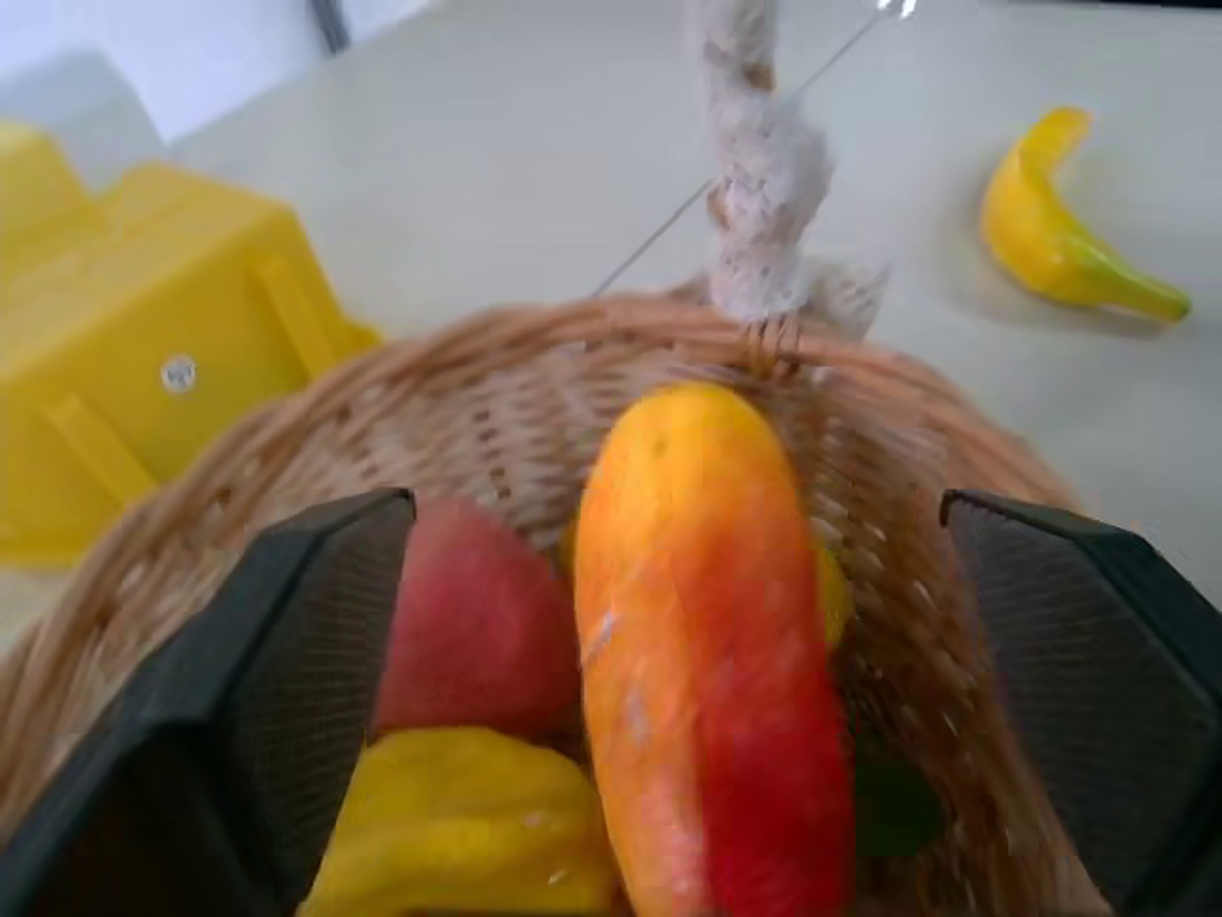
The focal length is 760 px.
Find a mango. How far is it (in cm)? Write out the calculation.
Pixel: (705, 631)
Edges: (583, 673), (823, 641)
Apparent size = sqrt((823 - 583)**2 + (673 - 641)**2) = 242 px
Physical size ~ 4.6 cm
Depth = focal length * physical size / apparent size = 760 * 4.6 / 242 = 14.4 cm
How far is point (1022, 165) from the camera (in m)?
0.320
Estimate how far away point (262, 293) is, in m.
0.290
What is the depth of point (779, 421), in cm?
17.6
